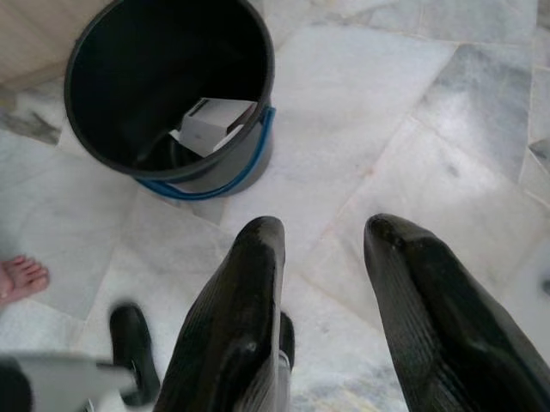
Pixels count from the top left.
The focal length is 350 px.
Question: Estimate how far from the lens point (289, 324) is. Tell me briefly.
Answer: Depth: 25.3 inches.

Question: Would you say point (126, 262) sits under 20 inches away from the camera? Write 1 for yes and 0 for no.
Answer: 0

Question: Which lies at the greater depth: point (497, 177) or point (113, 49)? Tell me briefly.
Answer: Point (497, 177) is further.

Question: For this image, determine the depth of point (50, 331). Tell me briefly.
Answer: Roughly 27.8 inches from the viewpoint.

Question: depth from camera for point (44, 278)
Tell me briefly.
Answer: 28.3 inches from the camera.

